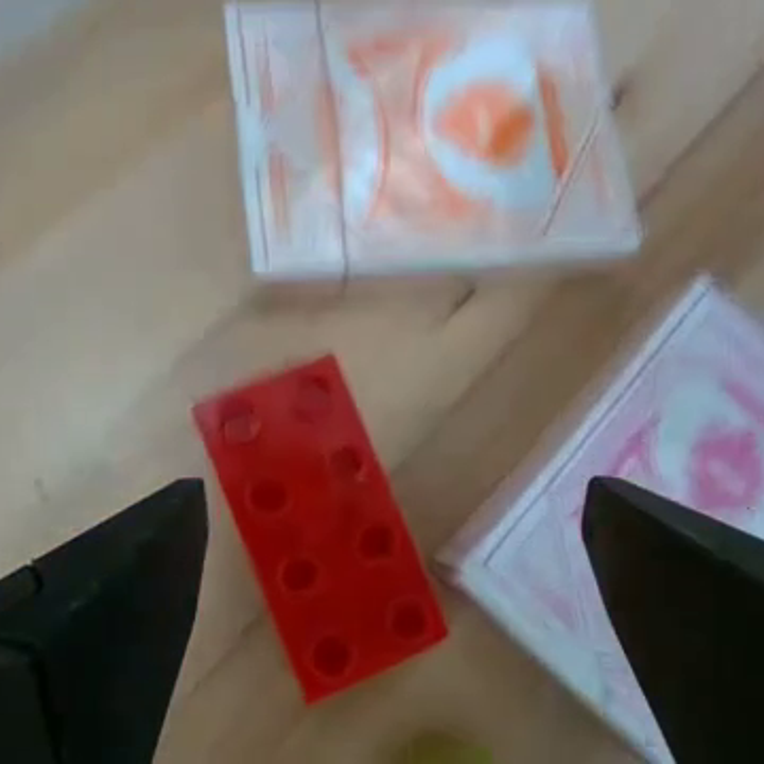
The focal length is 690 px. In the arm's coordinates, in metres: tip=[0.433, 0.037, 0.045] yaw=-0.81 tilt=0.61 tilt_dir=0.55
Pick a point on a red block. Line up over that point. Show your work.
Red block: pixel (321, 521)
Where the gripper would land: (372, 519)
Offset right in the image ≈ -0.011 m
Offset up in the image ≈ 0.000 m
Image right, in the arm's axes = (cos(yaw), sin(yaw)) = (cos(-0.81), sin(-0.81)) = (0.689, -0.724)
Image up, in the arm's axes = (-sin(yaw), cos(yaw)) = (0.724, 0.689)
Move = offset right * image right + offset up * image up = -0.011 * (0.689, -0.724) + 0.000 * (0.724, 0.689) = (-0.008, 0.008) m
Goal = tip + move = (0.433, 0.037) + (-0.008, 0.008) = (0.425, 0.045) m
Length of the move = sqrt((-0.008)^2 + 0.008^2) = 0.011 m
Lined up to begin with (within 0.02 m)? 0.011 < 0.02, so yes
